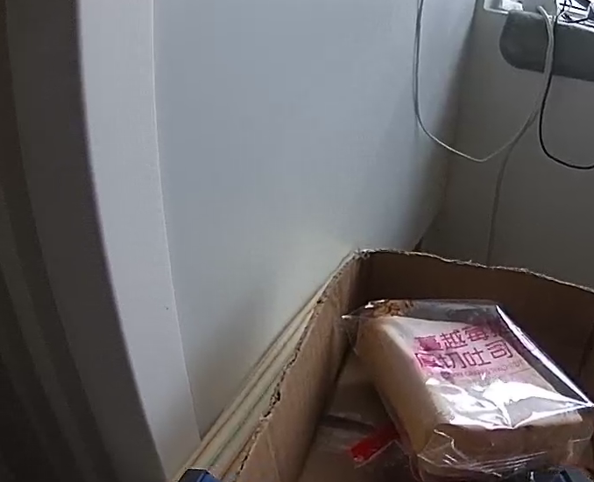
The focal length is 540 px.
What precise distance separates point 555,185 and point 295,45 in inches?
21.52

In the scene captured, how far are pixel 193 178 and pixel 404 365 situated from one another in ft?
0.410

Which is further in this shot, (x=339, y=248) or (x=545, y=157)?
(x=545, y=157)

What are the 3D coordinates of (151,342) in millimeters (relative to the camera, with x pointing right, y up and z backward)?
(-60, -39, -212)

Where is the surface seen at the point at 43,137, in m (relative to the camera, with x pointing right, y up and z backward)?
(-0.085, 0.037, -0.165)

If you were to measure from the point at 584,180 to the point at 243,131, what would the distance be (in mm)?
585

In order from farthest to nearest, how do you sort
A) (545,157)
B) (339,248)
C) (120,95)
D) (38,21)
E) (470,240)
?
1. (470,240)
2. (545,157)
3. (339,248)
4. (120,95)
5. (38,21)

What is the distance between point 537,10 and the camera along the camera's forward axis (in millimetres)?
666

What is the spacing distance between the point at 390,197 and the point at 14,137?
15.81 inches

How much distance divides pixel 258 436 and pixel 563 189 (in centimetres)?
64.4

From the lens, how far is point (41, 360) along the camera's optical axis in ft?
0.789

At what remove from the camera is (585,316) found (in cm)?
28.4

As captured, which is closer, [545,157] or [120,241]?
[120,241]

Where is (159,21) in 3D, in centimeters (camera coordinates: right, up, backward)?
(-5.1, 8.0, -18.1)

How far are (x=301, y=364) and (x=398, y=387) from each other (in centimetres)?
4.4

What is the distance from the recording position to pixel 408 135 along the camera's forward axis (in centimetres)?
53.2

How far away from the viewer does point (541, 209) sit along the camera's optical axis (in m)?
0.713

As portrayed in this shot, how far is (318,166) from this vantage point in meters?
0.353

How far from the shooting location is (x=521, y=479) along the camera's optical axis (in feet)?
0.667

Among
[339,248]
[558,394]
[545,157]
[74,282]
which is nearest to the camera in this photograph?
[74,282]

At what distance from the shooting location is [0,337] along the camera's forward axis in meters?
0.259

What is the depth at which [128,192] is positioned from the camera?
181mm

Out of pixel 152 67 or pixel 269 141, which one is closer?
pixel 152 67
